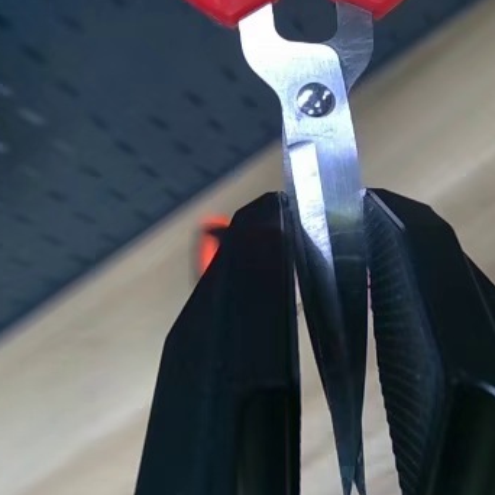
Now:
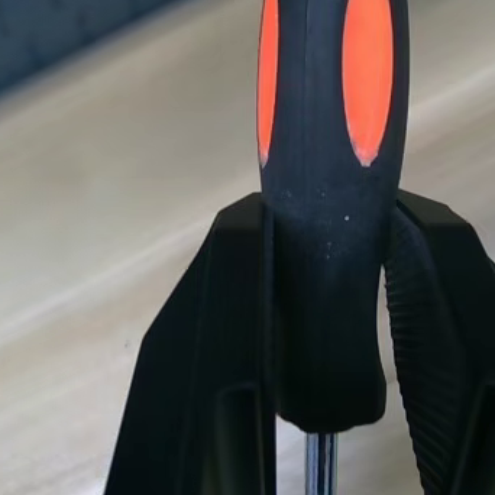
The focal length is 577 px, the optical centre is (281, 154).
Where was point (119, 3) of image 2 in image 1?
[152, 227]
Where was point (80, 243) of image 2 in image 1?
[128, 399]
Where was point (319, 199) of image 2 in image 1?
moved
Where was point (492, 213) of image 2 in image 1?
hidden
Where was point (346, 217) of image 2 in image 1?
moved
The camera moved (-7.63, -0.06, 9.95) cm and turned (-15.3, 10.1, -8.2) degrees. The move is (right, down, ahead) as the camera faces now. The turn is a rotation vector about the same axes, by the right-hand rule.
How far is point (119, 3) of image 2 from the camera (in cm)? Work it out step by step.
In image 1: (152, 227)
Lens distortion: small
Corrected for the turn = (152, 227) rotated by (15.3, -10.1, 8.2) degrees = (40, 44)
Parallax in x = 40 - 119 = -79 px
Pixels from centre = 40 - 281 = -241 px
Depth = (focal length × move right - pixels from centre × move ahead) / parallax = (577 × (-7.63) - (-241) × 9.95) / (-79) = (-4402.51 - (-2397.95)) / (-79) = -2004.56 / (-79) = 25.4 cm
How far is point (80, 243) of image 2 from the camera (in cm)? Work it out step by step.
In image 1: (128, 399)
Lens distortion: small
Corrected for the turn = (128, 399) rotated by (15.3, -10.1, 8.2) degrees = (4, 212)
Parallax in x = 4 - 80 = -76 px
Pixels from centre = 4 - 281 = -277 px
Depth = (focal length × move right - pixels from centre × move ahead) / parallax = (577 × (-7.63) - (-277) × 9.95) / (-76) = (-4402.51 - (-2756.15)) / (-76) = -1646.36 / (-76) = 21.7 cm
